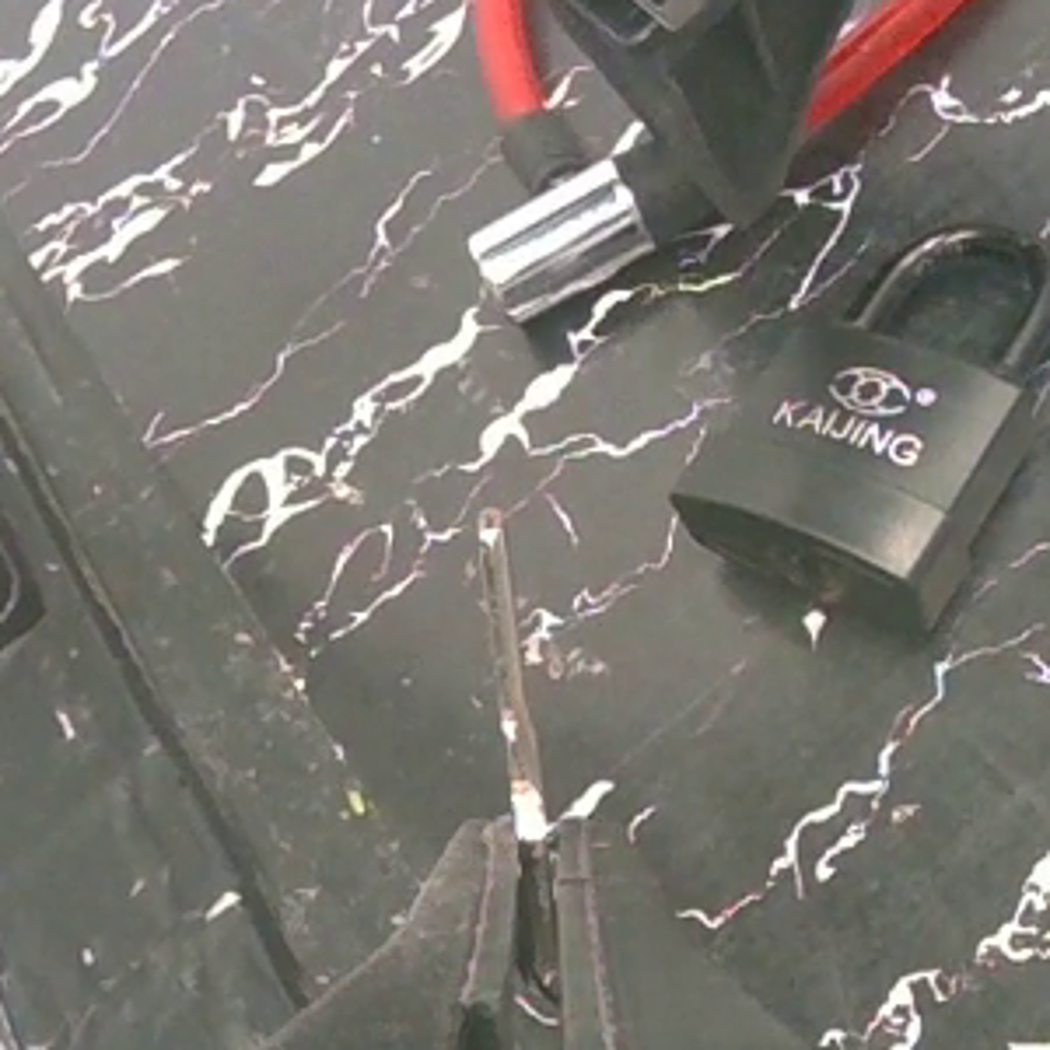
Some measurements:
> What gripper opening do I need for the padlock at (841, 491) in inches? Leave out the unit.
2.1
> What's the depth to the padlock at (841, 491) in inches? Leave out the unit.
11.1
